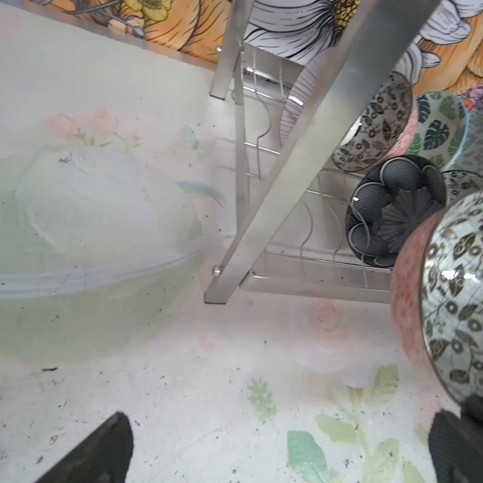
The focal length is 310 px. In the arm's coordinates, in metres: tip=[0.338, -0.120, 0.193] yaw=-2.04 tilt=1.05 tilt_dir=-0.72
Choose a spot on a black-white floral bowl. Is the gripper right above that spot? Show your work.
Black-white floral bowl: at (406, 189)
Where the gripper would land: (186, 444)
Error right in the image: about 0.201 m
Error up in the image: about 0.241 m
Image right, in the arm's axes = (cos(yaw), sin(yaw)) = (cos(-2.04), sin(-2.04)) = (-0.452, -0.892)
Image up, in the arm's axes = (-sin(yaw), cos(yaw)) = (0.892, -0.452)
Move = error right * image right + error up * image up = 0.201 * (-0.452, -0.892) + 0.241 * (0.892, -0.452) = (0.124, -0.288) m
New position = tip + move = (0.338, -0.120) + (0.124, -0.288) = (0.462, -0.408) m
Length of the move = sqrt(0.124^2 + (-0.288)^2) = 0.314 m
Lined up (within 0.02 m)? 0.314 >= 0.02, so no
